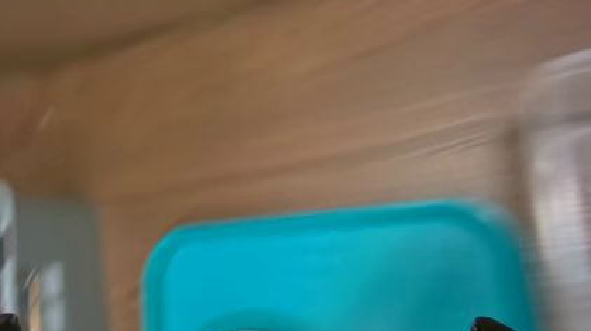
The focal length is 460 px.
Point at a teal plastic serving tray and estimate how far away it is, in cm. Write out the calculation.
Pixel: (367, 282)
Endpoints: (143, 314), (533, 314)
Size in the image = 533 - 143 = 390 px
Real size ~ 30.3 cm
Distance from the camera = focal length * real size / size in the image = 460 * 30.3 / 390 = 35.7 cm
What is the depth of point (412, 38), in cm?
36.7
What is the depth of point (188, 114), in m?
0.442
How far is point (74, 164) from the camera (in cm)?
49.1
